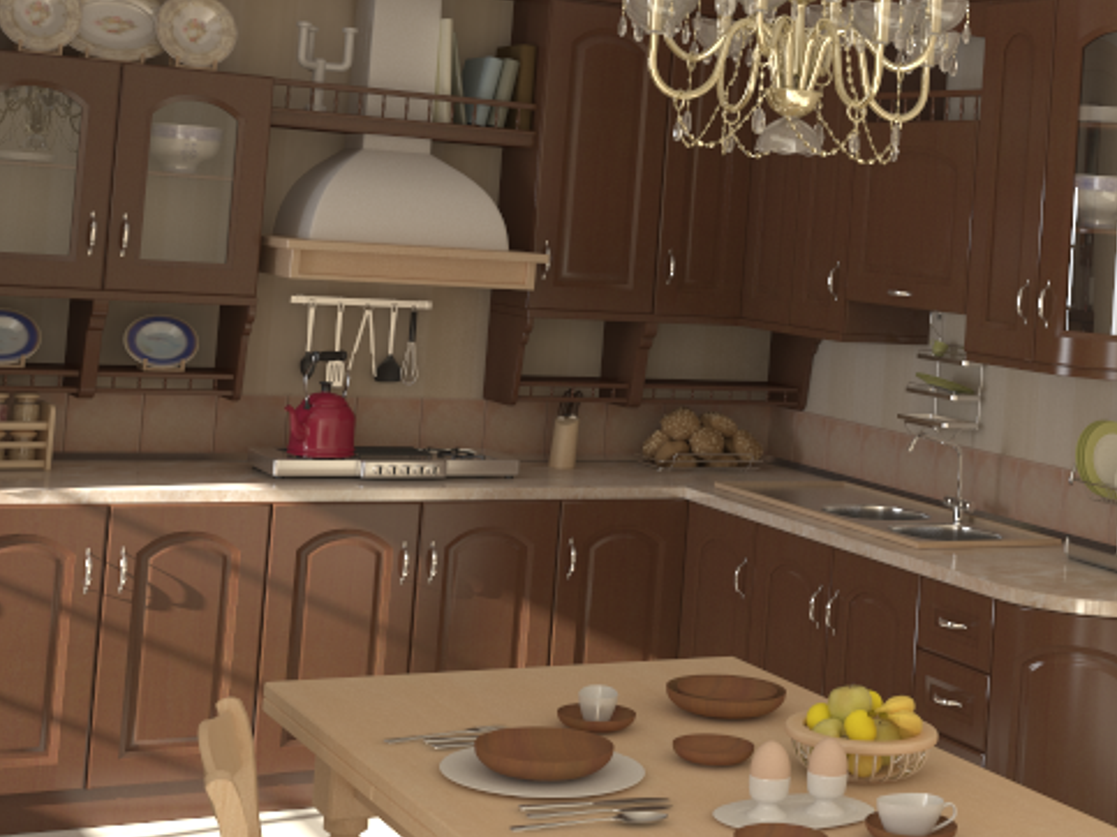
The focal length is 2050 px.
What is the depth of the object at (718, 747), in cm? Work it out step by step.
Edges: (672, 747), (753, 752)
True span ≈ 12.4 cm
Span in pixels = √((753 − 672)² + (752 − 747)²) = 81 px
Depth = focal length × true span / span in pixels = 2050 × 12.4 / 81 = 313.8 cm
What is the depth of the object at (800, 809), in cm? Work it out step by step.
Edges: (714, 809), (866, 813)
True span ≈ 21.5 cm
Span in pixels = √((866 − 714)² + (813 − 809)²) = 152 px
Depth = focal length × true span / span in pixels = 2050 × 21.5 / 152 = 290.0 cm
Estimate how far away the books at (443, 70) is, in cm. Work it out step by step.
Edges: (450, 17), (442, 123)
True span ≈ 31.1 cm
Span in pixels = √((450 − 442)² + (123 − 17)²) = 106 px
Depth = focal length × true span / span in pixels = 2050 × 31.1 / 106 = 601.5 cm
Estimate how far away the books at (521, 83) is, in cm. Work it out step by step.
Edges: (518, 43), (518, 129)
True span ≈ 25.8 cm
Span in pixels = 129 − 43 = 86 px
Depth = focal length × true span / span in pixels = 2050 × 25.8 / 86 = 615.0 cm
